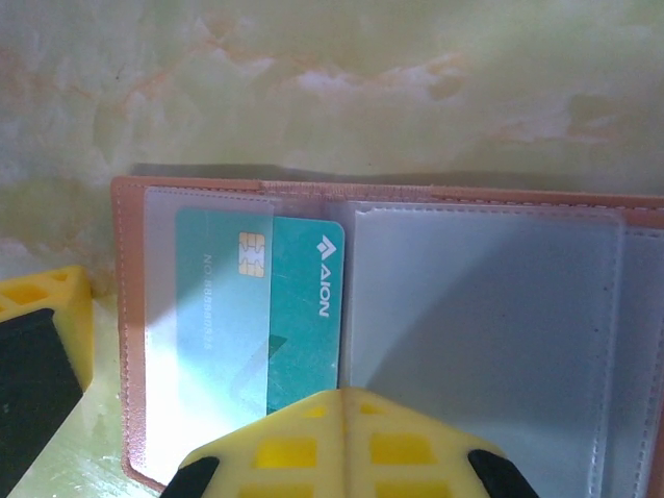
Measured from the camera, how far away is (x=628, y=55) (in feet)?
0.244

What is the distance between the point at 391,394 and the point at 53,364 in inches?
3.79

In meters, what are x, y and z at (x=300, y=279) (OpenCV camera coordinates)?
(-0.008, 0.008, 0.106)

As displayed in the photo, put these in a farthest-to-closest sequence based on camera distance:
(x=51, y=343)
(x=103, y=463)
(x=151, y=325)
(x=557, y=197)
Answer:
(x=103, y=463) > (x=151, y=325) > (x=51, y=343) > (x=557, y=197)

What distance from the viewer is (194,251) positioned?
0.400 ft

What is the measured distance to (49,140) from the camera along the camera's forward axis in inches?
6.03

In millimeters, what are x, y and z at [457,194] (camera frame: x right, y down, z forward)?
(28, -12, 89)

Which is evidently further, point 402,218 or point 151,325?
point 151,325

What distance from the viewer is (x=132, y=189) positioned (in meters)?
0.133

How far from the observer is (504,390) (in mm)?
88

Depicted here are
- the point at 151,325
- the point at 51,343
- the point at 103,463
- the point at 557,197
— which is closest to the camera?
the point at 557,197

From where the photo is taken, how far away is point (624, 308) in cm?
7.7

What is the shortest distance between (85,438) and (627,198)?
0.196 meters

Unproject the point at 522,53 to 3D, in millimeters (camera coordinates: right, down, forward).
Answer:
(39, -40, 82)

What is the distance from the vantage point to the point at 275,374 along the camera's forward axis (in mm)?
113

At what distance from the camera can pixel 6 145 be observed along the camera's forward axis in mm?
166

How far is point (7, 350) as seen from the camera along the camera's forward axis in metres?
0.101

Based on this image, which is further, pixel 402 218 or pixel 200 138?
pixel 200 138

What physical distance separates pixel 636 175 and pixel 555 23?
0.111 feet

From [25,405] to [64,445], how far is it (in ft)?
0.247

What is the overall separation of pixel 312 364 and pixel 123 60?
4.51 inches

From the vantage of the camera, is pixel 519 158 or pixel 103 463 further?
pixel 103 463

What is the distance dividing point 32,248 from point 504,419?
0.181m
